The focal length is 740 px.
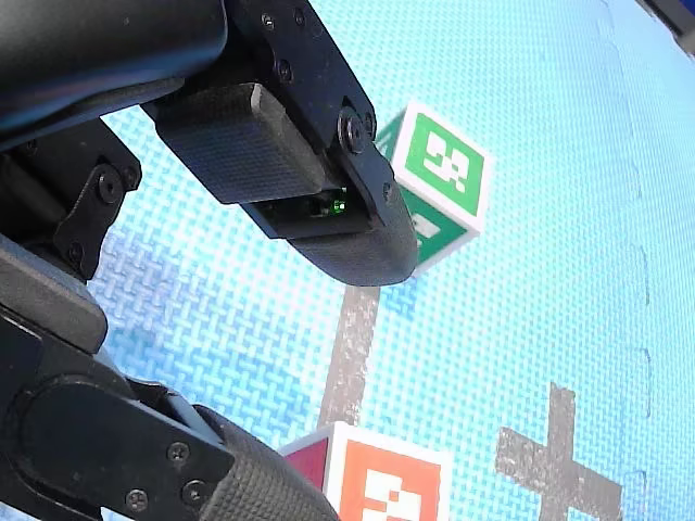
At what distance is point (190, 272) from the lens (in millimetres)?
198

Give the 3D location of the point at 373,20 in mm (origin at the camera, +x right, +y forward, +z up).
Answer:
(28, 290, 114)

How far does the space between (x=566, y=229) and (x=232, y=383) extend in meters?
0.176

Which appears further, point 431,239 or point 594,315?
point 594,315

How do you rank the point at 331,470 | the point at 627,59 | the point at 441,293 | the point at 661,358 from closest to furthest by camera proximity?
1. the point at 331,470
2. the point at 441,293
3. the point at 661,358
4. the point at 627,59

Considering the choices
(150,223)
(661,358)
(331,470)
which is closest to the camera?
(331,470)

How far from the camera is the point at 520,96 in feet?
1.066

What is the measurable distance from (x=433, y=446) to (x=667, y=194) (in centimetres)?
25.4

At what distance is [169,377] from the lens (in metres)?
0.182

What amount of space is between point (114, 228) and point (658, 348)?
245 millimetres

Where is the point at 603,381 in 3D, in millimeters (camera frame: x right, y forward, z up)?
(118, 271, -35)

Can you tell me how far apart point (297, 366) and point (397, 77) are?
0.446 ft

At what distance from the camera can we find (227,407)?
0.187m

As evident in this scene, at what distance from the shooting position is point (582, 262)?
295mm

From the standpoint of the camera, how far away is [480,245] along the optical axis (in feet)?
0.862

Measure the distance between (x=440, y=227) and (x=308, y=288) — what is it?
0.043m

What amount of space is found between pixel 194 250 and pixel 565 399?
0.474 feet

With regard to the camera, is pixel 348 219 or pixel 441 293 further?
pixel 441 293

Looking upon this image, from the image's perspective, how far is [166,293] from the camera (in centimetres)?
19.2

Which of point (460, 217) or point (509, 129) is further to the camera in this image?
point (509, 129)

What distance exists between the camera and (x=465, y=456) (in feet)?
0.718

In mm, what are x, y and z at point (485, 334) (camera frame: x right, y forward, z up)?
(61, 245, -14)

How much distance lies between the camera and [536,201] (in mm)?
295
